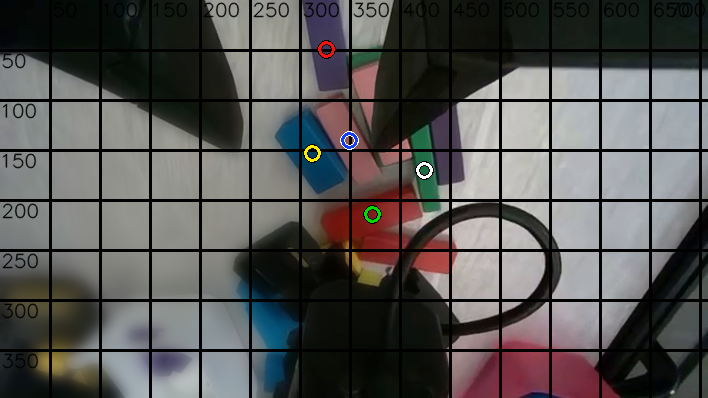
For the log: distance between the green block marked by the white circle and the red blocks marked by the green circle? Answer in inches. The distance of the green block marked by the white circle from the red blocks marked by the green circle is about 2.6 inches.
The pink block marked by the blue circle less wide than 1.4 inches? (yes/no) Yes
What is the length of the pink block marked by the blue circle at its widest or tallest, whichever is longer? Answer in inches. The object referred to as the pink block marked by the blue circle is roughly 2.9 inches long.
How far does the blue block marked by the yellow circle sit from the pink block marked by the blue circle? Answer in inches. The straight-line distance between the pink block marked by the blue circle and the blue block marked by the yellow circle is 1.2 inches.
